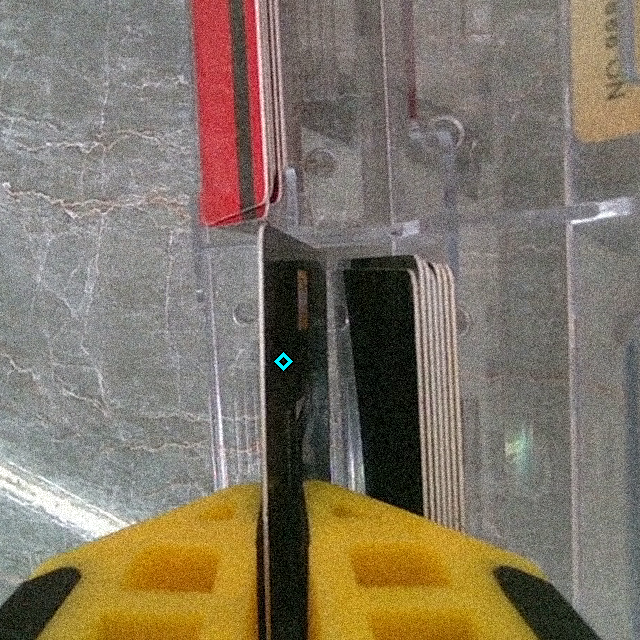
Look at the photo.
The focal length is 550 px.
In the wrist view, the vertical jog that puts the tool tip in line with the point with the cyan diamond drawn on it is 2.7 centimetres up.
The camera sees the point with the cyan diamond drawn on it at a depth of 8.5 centimetres.
